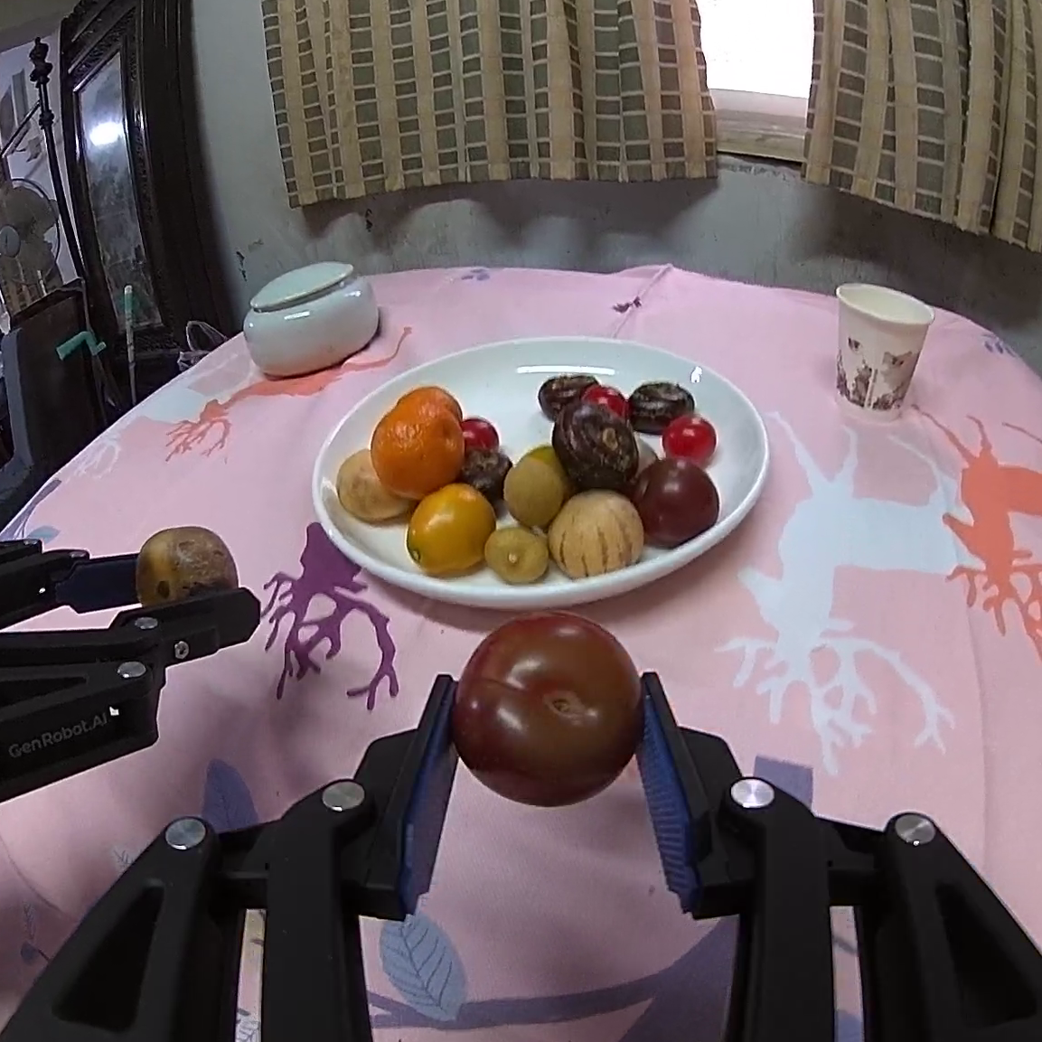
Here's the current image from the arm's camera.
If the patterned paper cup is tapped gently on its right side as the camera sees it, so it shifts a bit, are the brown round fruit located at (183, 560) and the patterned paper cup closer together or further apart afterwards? closer together
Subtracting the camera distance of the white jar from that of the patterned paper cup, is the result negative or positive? negative
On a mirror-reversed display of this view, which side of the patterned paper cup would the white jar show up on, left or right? right
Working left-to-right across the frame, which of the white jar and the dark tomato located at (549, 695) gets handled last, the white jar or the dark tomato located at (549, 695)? the dark tomato
